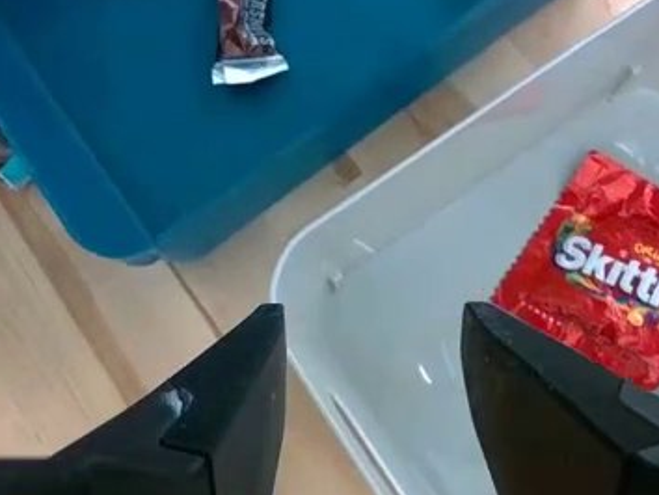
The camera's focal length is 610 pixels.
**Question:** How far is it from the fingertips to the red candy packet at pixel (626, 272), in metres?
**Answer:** ~0.150 m

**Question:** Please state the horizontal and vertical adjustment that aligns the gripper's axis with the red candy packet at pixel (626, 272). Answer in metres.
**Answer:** Right by 0.098 m; down by 0.036 m

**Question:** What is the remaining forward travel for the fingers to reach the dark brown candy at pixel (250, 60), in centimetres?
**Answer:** ~16.3 cm

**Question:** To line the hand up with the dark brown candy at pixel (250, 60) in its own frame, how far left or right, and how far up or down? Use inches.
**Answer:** Left by 1.8 in; up by 1.3 in

